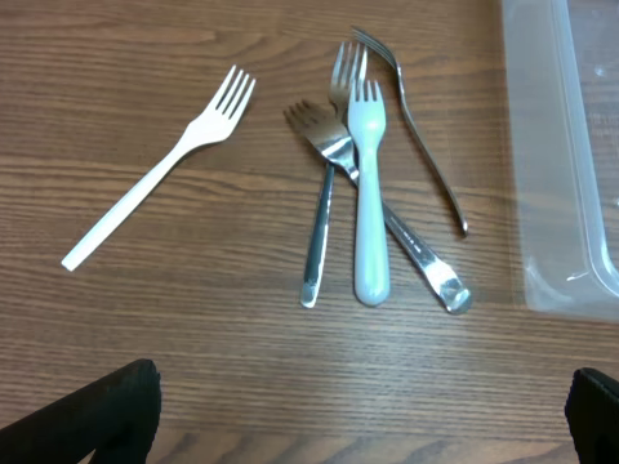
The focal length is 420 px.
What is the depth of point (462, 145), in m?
0.312
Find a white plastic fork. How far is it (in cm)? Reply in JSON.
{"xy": [366, 107], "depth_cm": 28.6}
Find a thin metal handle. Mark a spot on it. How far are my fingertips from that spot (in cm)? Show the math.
Where the fingertips would meet: at (361, 381), depth ≈ 9.5 cm
Thin metal handle: at (315, 263), depth ≈ 26.8 cm
Ahead = object depth − fingertip depth = 26.8 − 9.5 = 17.3 cm
Right of the fingertips ≈ -3.1 cm
Down from the fingertips ≈ -1.4 cm
Straight-line distance = √(ahead² + right² + down²) = √(17.3² + (-3.1)² + (-1.4)²) = 17.6 cm
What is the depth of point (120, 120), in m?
0.292
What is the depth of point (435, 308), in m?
0.267
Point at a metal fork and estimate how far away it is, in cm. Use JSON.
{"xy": [360, 34], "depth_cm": 33.5}
